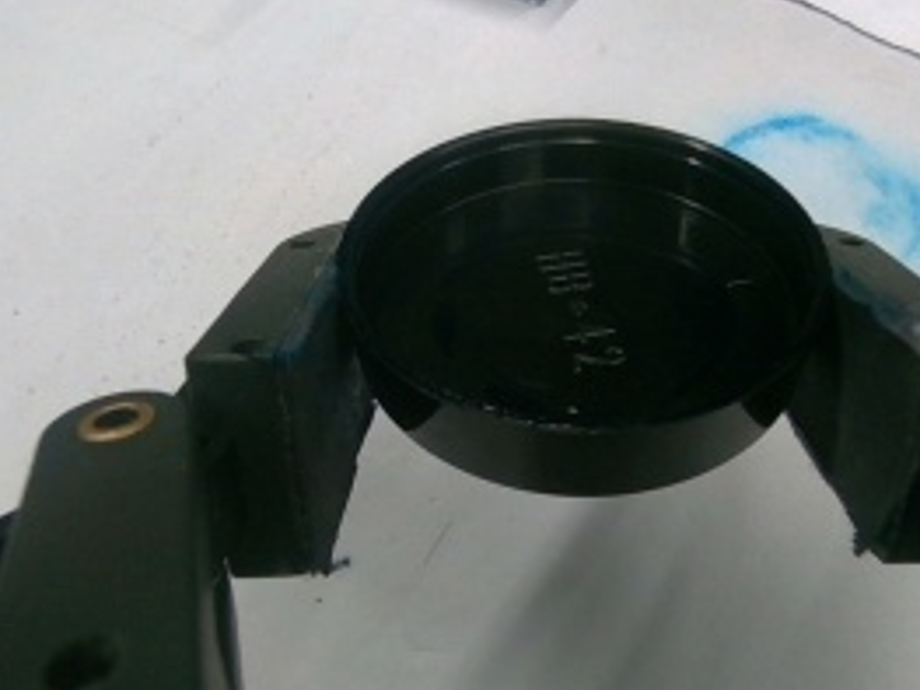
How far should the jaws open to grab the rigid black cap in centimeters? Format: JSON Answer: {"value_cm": 5.0}
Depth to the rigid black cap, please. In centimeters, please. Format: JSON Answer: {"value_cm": 9.1}
